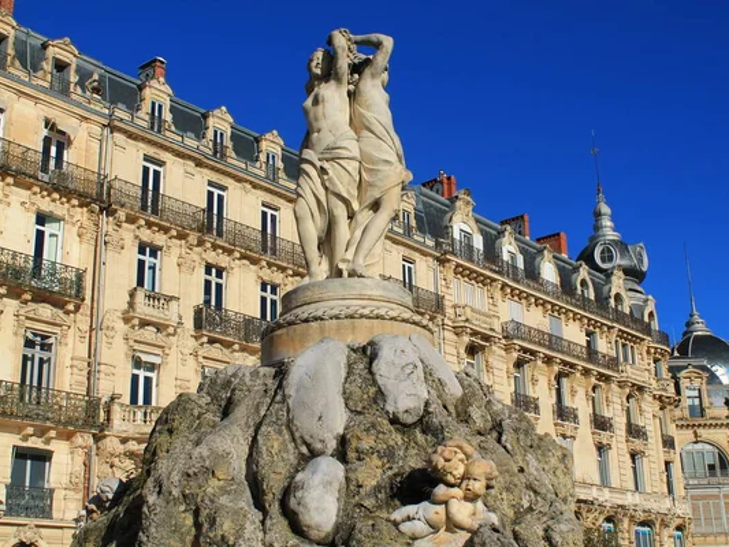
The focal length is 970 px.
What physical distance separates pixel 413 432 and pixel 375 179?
3.15 meters

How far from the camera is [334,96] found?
10.3 meters

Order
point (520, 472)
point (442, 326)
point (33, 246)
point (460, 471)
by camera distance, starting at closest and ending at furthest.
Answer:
point (460, 471)
point (520, 472)
point (33, 246)
point (442, 326)

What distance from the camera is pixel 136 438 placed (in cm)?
2561

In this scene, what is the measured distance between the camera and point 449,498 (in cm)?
680

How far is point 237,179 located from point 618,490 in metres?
21.6

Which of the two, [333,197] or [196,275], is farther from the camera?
[196,275]

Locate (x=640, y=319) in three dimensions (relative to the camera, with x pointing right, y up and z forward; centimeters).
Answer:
(1445, -240, 5061)

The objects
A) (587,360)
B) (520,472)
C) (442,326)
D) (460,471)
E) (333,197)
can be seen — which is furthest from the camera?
(587,360)

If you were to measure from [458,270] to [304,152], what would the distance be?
29142 millimetres

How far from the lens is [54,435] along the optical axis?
2478 cm

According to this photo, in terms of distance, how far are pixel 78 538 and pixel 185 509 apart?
185 cm

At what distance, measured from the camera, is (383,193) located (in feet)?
33.3

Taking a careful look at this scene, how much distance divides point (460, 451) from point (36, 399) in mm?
20008

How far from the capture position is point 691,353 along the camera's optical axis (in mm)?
64832

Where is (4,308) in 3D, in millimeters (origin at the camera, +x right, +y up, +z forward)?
(-9113, -883, 24634)

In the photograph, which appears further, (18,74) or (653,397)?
(653,397)

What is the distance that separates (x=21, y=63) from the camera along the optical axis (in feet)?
89.5

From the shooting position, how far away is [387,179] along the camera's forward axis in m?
10.1

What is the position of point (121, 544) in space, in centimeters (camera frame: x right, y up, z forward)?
(-200, -223, 799)

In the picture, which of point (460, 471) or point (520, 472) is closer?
point (460, 471)

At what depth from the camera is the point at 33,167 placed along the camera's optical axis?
26038 mm

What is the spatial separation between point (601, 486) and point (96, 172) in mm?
24251
